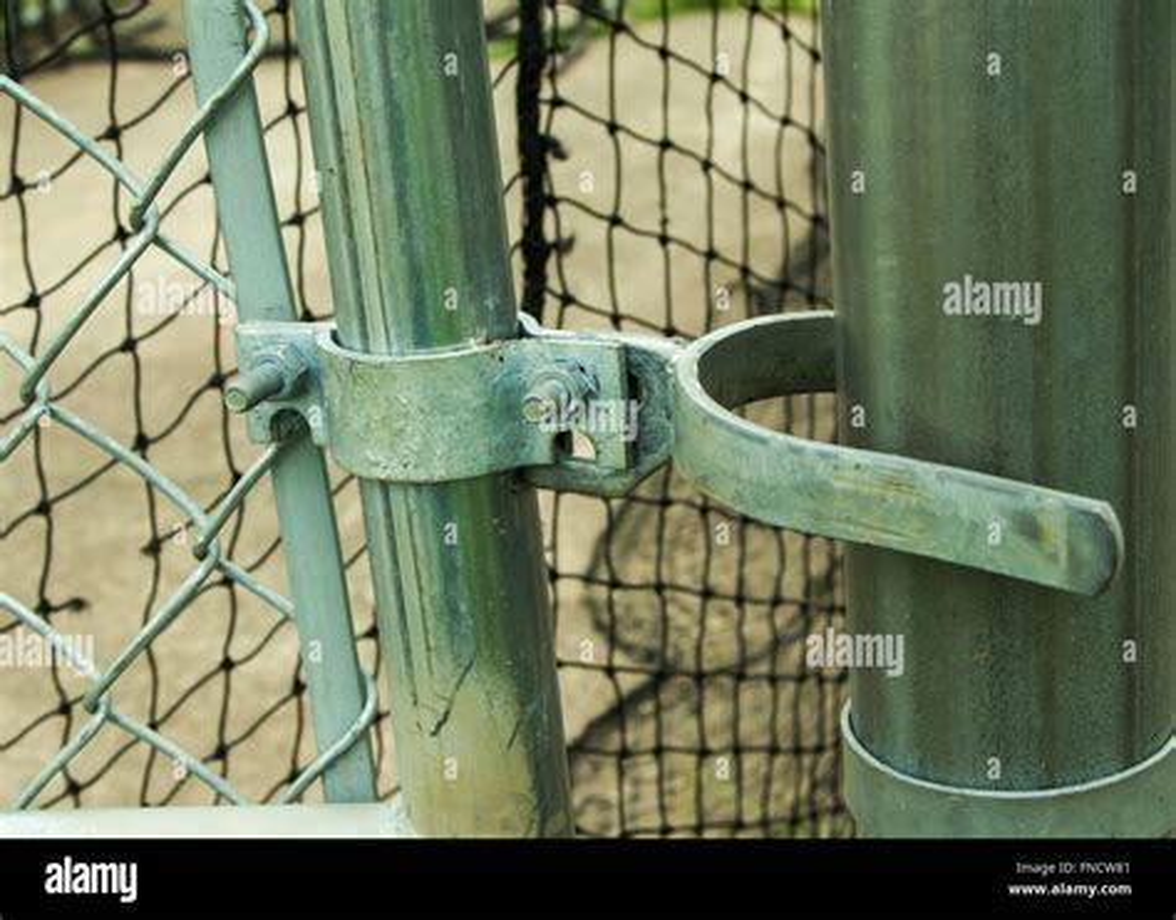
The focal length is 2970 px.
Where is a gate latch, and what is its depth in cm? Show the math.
Pixel: (658, 430)
Opposite edges: (241, 355), (1120, 534)
Apparent size = sqrt((1120 - 241)**2 + (534 - 355)**2) = 897 px
Actual size ~ 17.5 cm
Distance = focal length * actual size / apparent size = 2970 * 17.5 / 897 = 57.9 cm
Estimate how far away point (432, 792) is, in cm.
61.7
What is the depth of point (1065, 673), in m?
0.556
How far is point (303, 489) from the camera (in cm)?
62.9
